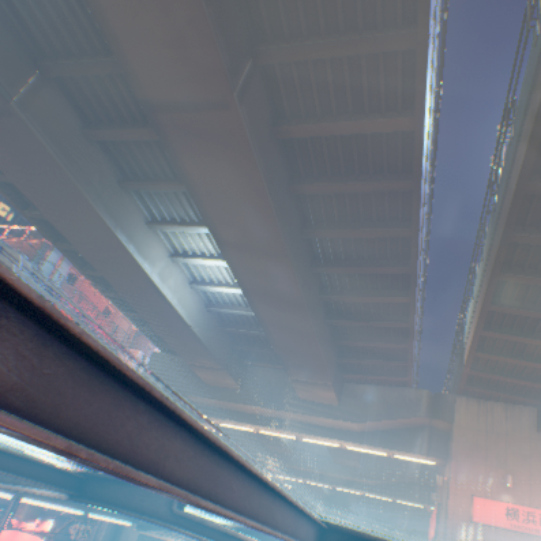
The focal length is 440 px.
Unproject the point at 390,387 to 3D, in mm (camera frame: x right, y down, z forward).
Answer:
(6116, 6001, 21070)

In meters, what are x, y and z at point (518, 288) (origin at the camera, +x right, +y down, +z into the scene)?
(8.01, 0.61, 13.42)

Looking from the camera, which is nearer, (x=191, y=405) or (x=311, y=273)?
(x=311, y=273)

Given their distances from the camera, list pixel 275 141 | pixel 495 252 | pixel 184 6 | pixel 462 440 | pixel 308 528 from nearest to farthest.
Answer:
pixel 308 528
pixel 184 6
pixel 275 141
pixel 495 252
pixel 462 440

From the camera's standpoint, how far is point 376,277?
49.3ft

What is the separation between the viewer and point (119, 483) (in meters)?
6.21

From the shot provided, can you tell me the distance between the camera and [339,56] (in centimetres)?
903

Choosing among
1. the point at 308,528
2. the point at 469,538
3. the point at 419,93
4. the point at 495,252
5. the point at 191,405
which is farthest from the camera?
the point at 191,405

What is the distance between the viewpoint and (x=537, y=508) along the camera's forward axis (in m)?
15.8

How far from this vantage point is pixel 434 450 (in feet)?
65.5

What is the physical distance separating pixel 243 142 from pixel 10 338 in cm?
889

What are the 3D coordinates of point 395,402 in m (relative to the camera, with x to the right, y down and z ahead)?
(6.26, 6.62, 20.52)

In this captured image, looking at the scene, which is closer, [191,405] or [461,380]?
[461,380]

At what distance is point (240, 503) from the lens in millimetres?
2670

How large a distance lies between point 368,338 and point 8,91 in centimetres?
1427

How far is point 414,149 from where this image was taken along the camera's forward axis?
1025cm

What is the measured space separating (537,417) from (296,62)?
17.7 m

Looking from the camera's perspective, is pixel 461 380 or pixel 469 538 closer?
pixel 469 538

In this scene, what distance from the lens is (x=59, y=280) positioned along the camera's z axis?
136 feet

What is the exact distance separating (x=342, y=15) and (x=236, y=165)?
3542 mm

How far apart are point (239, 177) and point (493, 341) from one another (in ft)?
39.6

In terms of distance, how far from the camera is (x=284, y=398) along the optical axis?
22.2 metres

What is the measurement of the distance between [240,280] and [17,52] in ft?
25.0
